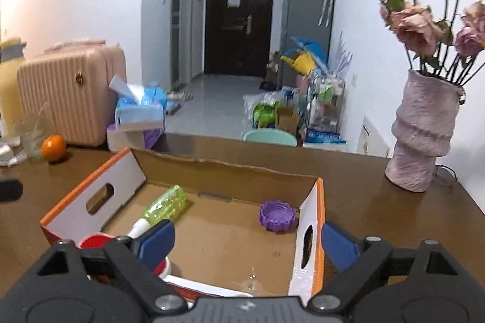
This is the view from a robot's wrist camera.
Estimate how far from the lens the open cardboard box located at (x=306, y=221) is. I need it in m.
Roughly 0.352 metres.
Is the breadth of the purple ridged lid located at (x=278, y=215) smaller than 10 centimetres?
Yes.
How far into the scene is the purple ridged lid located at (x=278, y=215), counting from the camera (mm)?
Roughly 382 millimetres.
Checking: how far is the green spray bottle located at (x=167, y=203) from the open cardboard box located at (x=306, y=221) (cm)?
Roughly 19.8 centimetres.
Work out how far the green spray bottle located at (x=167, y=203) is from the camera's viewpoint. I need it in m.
Roughly 0.374 metres.
